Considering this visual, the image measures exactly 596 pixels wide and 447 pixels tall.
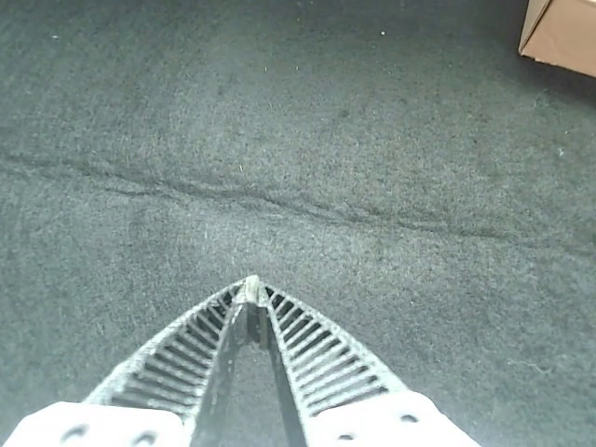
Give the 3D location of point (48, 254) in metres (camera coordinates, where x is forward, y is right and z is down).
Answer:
(0.170, -0.097, 0.014)

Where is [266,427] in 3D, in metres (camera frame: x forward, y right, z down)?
(0.144, -0.008, 0.071)

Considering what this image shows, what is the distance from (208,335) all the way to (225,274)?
6.9 cm

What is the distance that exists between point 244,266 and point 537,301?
0.122 meters

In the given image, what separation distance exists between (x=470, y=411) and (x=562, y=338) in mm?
52

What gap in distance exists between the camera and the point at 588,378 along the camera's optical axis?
0.540 feet

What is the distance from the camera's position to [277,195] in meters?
0.186

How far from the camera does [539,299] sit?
177 millimetres

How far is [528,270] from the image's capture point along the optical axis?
181mm

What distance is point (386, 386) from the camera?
0.085 meters

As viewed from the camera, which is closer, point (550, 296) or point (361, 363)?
point (361, 363)

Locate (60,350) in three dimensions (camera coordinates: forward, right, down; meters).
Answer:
(0.154, -0.084, 0.048)

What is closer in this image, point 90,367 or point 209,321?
point 209,321

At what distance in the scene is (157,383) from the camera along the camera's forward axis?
8.5 cm

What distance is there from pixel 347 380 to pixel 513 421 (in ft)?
0.346

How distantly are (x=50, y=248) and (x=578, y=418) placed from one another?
0.215 meters

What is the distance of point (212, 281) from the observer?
16.7cm

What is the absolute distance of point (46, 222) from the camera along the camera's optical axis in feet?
0.576

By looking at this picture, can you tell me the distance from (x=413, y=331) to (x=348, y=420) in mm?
98

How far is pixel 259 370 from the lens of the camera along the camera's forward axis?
0.492ft

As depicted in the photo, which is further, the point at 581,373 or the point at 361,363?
the point at 581,373
